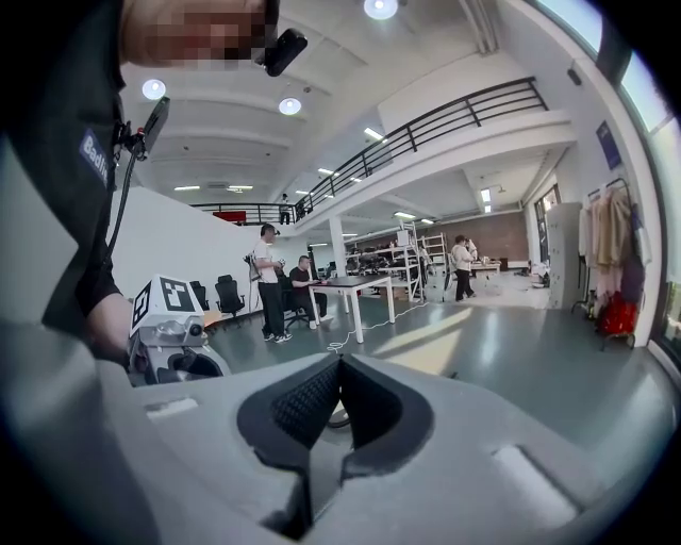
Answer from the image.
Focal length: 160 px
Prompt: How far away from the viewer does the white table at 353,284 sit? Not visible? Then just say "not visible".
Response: 190cm

